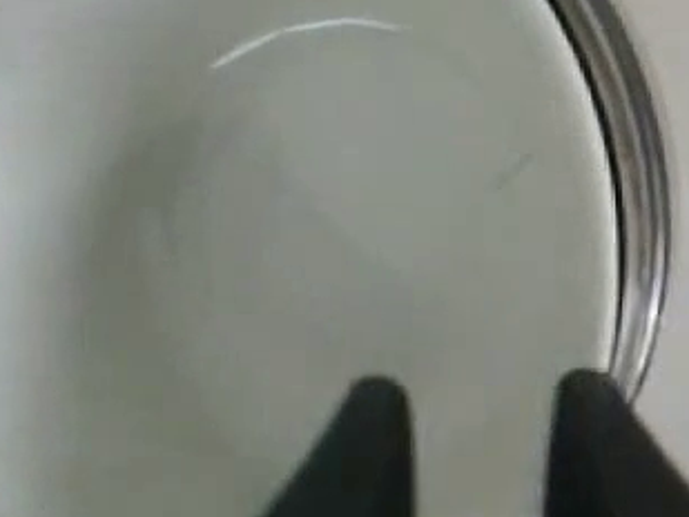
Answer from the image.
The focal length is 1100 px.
How far into the scene is point column 204, row 161, counting from the camera? Tell me briefly. Approximately 0.233 metres.
Compute the depth of point column 7, row 192 in camera coordinates. Tell me briefly. 0.206 metres.
Depth of point column 268, row 125 from the viewer? Tell me briefly. About 0.230 metres.
